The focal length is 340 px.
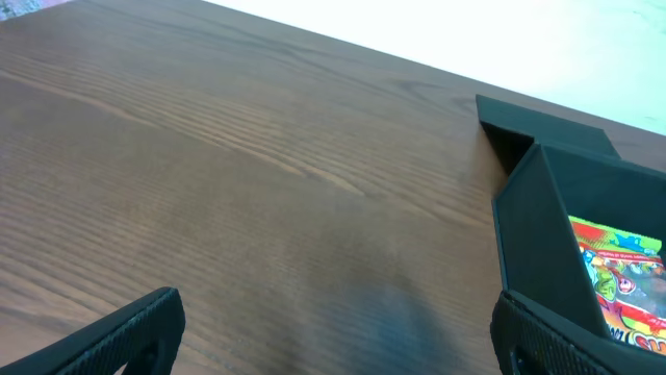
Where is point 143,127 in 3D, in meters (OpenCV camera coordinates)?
(-0.193, -0.061, 0.337)

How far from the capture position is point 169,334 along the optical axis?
0.09m

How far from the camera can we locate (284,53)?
0.50 m

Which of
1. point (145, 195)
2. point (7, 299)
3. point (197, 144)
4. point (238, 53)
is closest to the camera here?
point (7, 299)

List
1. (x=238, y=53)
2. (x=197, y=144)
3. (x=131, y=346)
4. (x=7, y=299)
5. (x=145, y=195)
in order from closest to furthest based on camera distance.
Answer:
(x=131, y=346)
(x=7, y=299)
(x=145, y=195)
(x=197, y=144)
(x=238, y=53)

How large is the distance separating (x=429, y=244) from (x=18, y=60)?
489mm

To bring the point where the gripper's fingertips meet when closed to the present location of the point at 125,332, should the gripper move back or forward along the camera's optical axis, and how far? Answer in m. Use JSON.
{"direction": "back", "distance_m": 0.024}

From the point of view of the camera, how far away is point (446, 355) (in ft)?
0.75

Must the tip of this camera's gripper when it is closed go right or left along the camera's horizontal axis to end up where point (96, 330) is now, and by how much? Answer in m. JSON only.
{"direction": "left", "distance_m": 0.047}

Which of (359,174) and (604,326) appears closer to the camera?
(604,326)

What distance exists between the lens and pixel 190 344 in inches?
8.17

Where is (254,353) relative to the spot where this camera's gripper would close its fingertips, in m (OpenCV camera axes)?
(-0.050, 0.070, 0.115)

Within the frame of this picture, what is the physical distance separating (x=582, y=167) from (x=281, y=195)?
274 mm

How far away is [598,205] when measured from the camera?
1.059ft

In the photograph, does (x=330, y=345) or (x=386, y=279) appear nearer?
(x=330, y=345)

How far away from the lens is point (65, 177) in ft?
0.91

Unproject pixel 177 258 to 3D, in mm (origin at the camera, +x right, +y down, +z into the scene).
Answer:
(-115, 52, 246)

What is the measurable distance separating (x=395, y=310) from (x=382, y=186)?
12.9 cm

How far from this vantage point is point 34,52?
39.7 cm

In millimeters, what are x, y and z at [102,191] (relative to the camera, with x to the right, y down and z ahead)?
(-192, 2, 276)

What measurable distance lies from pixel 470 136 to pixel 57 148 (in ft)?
1.46

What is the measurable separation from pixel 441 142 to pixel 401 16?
256 millimetres

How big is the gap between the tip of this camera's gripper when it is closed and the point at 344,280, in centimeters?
16.6

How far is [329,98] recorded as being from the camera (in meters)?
0.44

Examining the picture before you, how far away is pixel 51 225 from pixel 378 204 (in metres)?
0.26

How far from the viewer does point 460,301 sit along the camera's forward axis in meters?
0.26

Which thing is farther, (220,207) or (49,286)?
(220,207)
